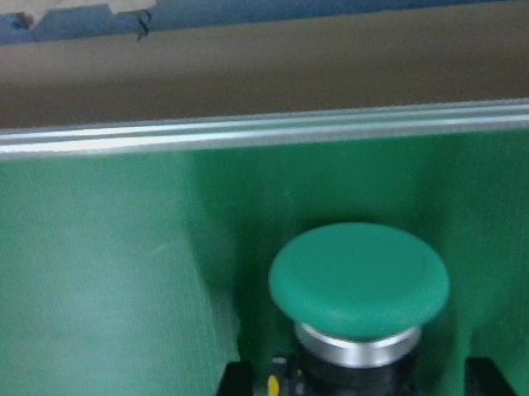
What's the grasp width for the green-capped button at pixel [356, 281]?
approximately 2.9 cm
